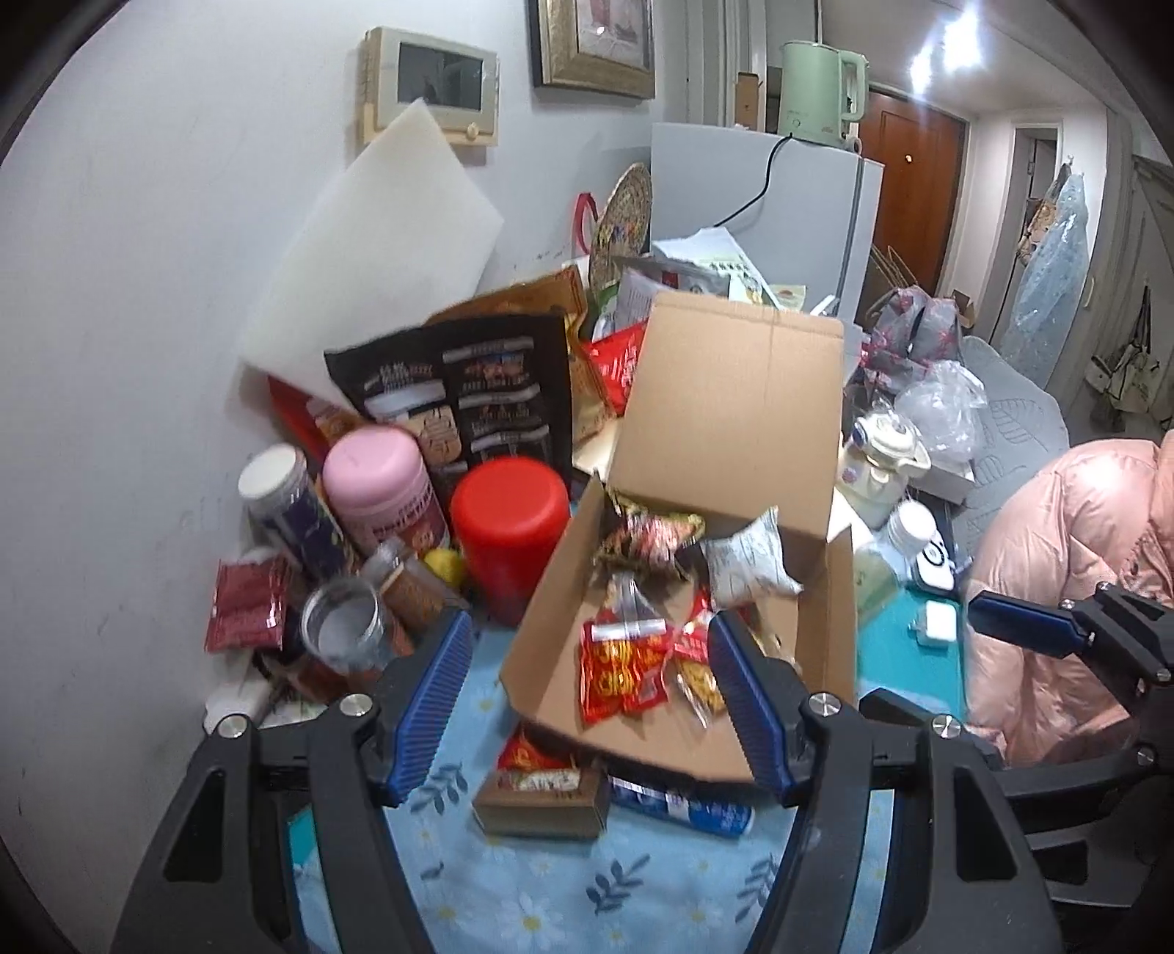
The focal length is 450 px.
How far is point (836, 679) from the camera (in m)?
0.285
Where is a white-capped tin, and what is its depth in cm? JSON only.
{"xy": [283, 503], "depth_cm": 28.5}
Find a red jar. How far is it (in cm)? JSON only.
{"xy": [511, 525], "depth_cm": 34.5}
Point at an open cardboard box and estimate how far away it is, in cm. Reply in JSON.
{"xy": [558, 639], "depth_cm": 40.0}
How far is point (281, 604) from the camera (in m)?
0.329
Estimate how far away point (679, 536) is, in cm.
41.1
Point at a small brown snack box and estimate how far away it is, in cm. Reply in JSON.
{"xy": [544, 797], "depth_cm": 27.4}
